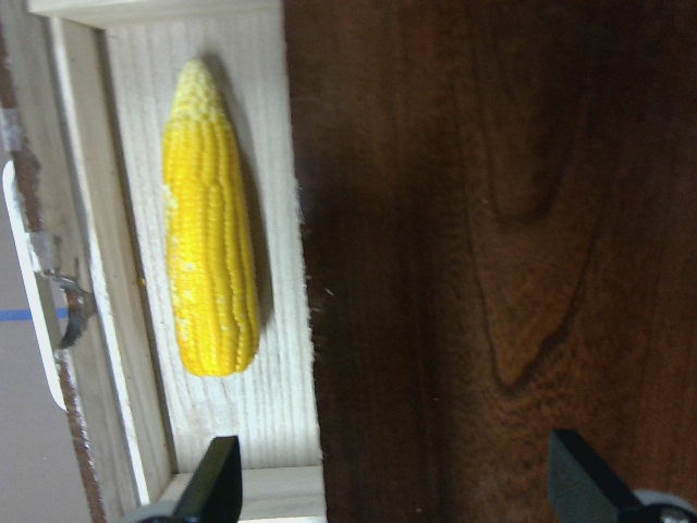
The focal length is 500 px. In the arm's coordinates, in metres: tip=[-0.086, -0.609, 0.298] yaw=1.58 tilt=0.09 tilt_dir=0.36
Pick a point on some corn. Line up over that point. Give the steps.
Corn: at (209, 244)
Spot straight below the gripper: (372, 345)
Gap right in the picture ≈ -0.088 m
Gap up in the picture ≈ 0.045 m
Picture right, in the arm's axes = (cos(yaw), sin(yaw)) = (cos(1.58), sin(1.58)) = (-0.009, 1.000)
Picture up, in the arm's axes = (-sin(yaw), cos(yaw)) = (-1.000, -0.009)
Move = gap right × picture right + gap up × picture up = -0.088 × (-0.009, 1.000) + 0.045 × (-1.000, -0.009) = (-0.044, -0.088) m
New position = tip + move = (-0.086, -0.609) + (-0.044, -0.088) = (-0.130, -0.697) m
Distance to move = √((-0.044)² + (-0.088)²) = 0.098 m
Lined up before the move (within 0.02 m)? 0.098 ≥ 0.02, so no
